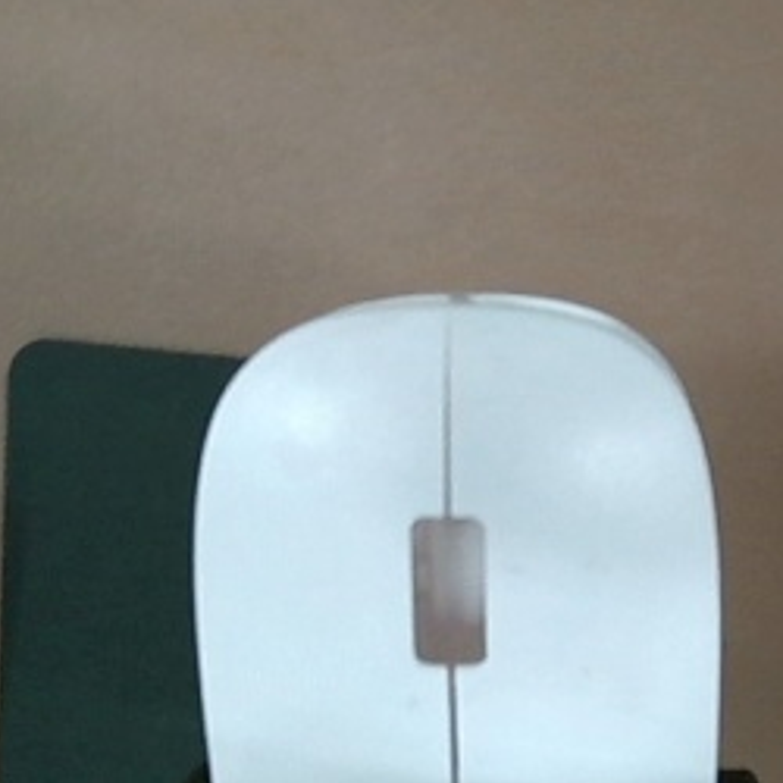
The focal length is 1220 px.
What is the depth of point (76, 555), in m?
0.296
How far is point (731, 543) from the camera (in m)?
0.273
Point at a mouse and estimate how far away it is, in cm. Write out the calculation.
Pixel: (458, 534)
Edge pixels: (205, 720), (715, 720)
Size in pixels = 715 − 205 = 510 px
True size ≈ 5.5 cm
Depth = focal length × true size ÷ size in pixels = 1220 × 5.5 ÷ 510 = 13.2 cm
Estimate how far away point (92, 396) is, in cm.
29.0
